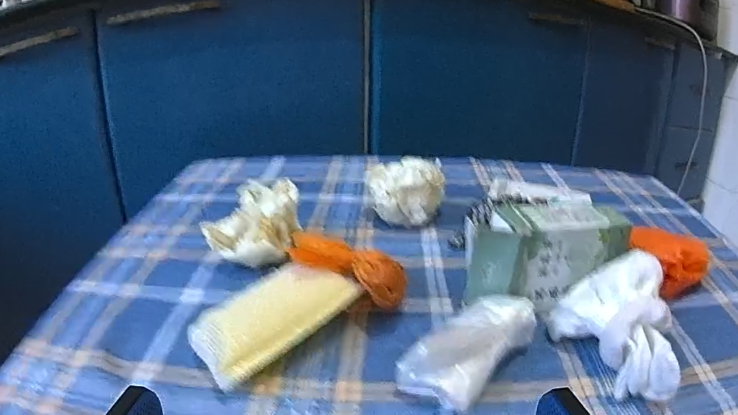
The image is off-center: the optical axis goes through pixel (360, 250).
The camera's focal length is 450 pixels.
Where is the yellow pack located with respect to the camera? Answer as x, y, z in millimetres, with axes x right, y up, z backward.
(-38, -30, -207)

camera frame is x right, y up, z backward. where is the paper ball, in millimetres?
(37, 49, -309)

